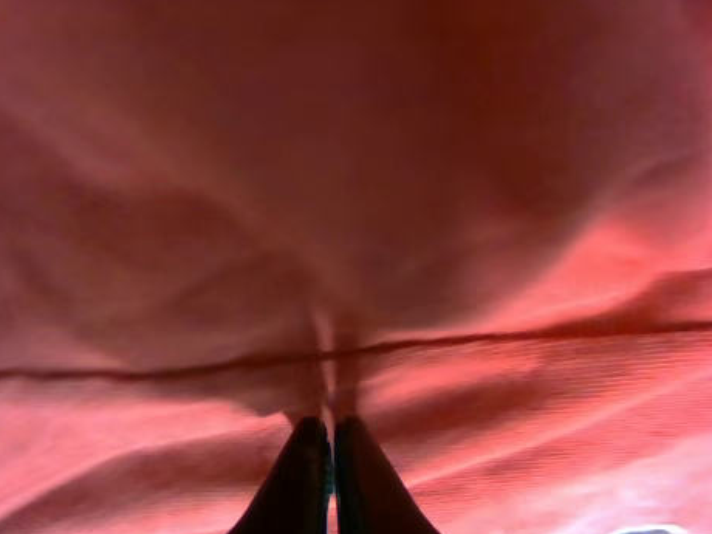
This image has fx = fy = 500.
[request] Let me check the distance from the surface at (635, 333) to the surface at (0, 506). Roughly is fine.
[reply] 137 millimetres
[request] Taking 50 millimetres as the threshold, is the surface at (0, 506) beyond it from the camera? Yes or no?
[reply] Yes
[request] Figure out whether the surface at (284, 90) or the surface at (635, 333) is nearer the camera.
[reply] The surface at (284, 90)
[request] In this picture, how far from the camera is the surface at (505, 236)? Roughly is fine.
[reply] 89 millimetres
